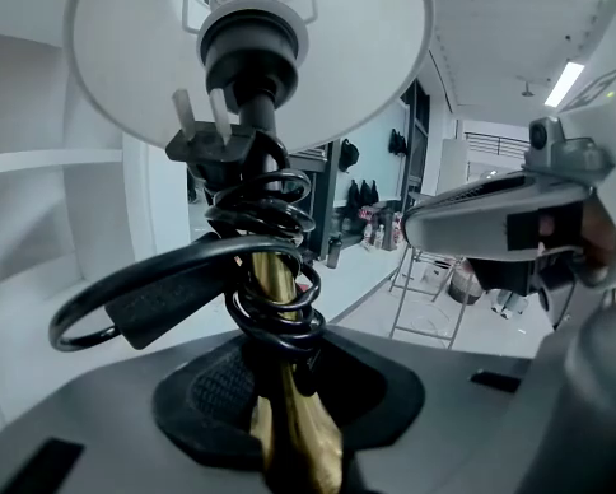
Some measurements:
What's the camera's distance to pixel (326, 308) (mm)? About 1208 millimeters.
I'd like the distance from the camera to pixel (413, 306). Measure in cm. 161.2 centimeters, roughly.
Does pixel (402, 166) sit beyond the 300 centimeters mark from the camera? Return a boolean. False
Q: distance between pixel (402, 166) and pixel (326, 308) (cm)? I'd say 210.8 centimeters.
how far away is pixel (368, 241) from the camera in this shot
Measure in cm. Around 182.1 centimeters.
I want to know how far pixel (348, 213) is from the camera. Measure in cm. Its depth is about 184.5 centimeters.
